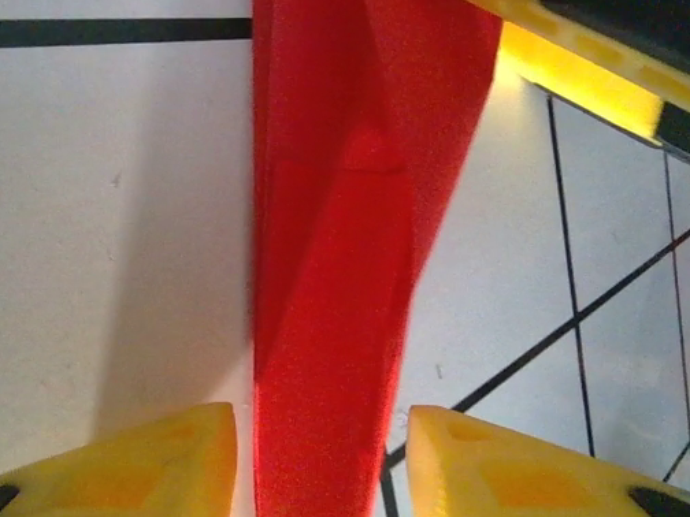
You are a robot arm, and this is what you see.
To face the red paper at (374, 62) head-on, the hand should translate 0.010m right and 0.056m up.
The depth at the red paper is 0.100m.
